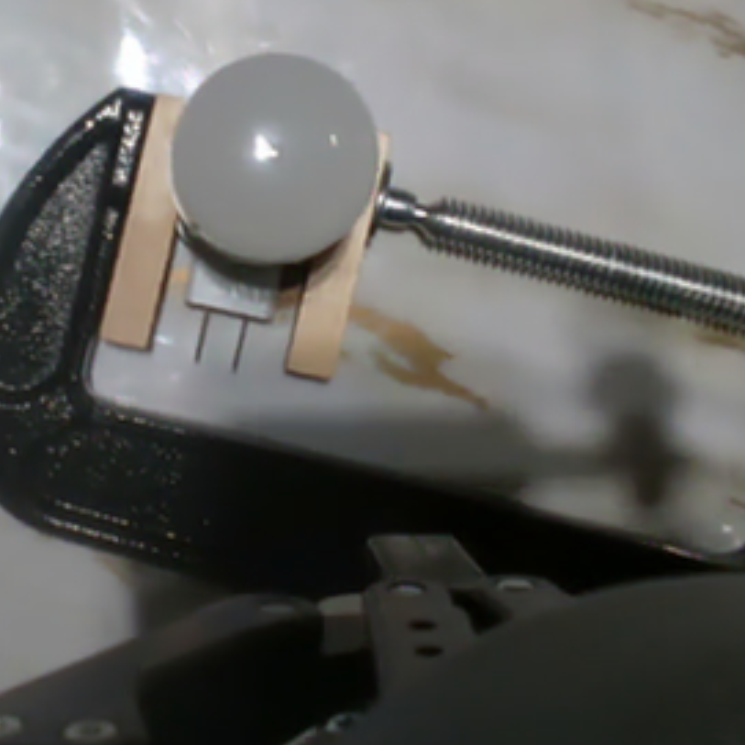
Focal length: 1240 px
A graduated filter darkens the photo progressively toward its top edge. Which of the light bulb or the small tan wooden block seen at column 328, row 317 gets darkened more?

The light bulb

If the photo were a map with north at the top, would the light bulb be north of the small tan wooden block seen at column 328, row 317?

Yes

